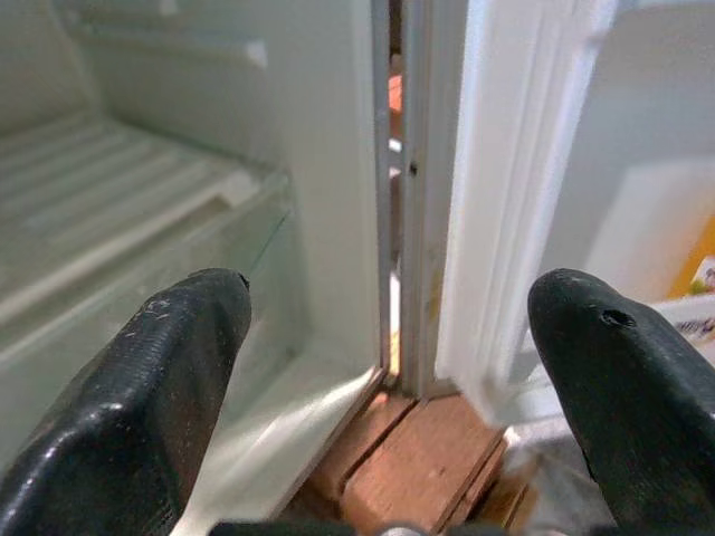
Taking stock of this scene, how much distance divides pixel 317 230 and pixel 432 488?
278 mm

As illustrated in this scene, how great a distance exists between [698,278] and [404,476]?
1.065 ft

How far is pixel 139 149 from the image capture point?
1.185ft

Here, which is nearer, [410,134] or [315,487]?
[410,134]

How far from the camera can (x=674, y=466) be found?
6.0 centimetres

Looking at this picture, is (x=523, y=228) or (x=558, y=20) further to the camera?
(x=523, y=228)

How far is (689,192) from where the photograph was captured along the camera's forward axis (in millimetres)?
358

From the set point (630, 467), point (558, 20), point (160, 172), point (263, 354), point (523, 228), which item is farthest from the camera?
point (263, 354)

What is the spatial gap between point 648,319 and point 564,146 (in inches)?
7.11

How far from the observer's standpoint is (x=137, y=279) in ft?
0.953

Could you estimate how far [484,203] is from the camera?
0.296 m

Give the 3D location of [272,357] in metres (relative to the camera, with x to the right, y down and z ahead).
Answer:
(-0.095, 0.094, 0.475)

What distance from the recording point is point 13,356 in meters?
0.240

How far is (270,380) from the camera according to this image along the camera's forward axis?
0.473 meters

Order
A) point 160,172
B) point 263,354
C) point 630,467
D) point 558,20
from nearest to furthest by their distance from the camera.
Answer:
1. point 630,467
2. point 558,20
3. point 160,172
4. point 263,354

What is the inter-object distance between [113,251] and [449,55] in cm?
23.2

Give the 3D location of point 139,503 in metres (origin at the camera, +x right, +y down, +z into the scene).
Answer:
(-0.030, 0.032, 0.061)

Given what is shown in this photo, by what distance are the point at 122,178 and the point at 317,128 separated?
14.7 centimetres

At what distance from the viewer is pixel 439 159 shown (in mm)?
308

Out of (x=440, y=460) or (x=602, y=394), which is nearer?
(x=602, y=394)

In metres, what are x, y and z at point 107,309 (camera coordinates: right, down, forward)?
(-0.158, 0.026, 0.280)

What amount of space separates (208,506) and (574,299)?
39.4 centimetres

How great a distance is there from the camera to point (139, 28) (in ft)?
1.220
